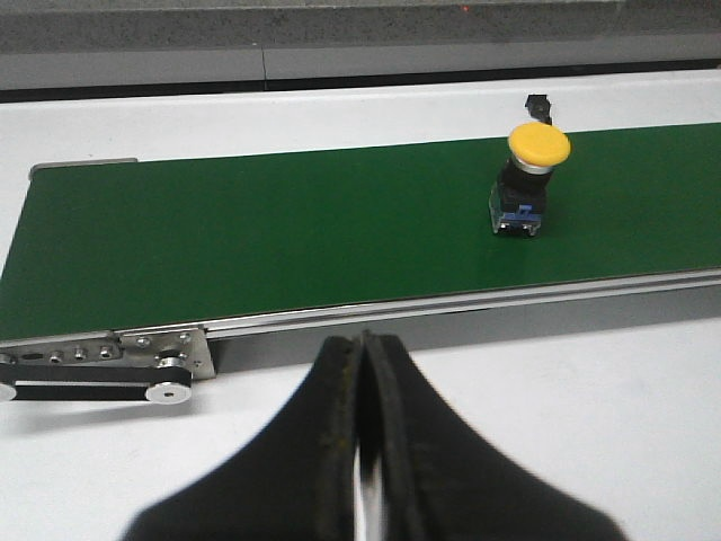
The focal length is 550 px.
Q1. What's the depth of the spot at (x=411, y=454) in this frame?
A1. 0.073m

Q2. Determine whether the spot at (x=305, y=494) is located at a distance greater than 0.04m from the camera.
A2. yes

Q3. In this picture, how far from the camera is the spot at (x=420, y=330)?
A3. 0.422m

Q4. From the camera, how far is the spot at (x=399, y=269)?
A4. 0.371m

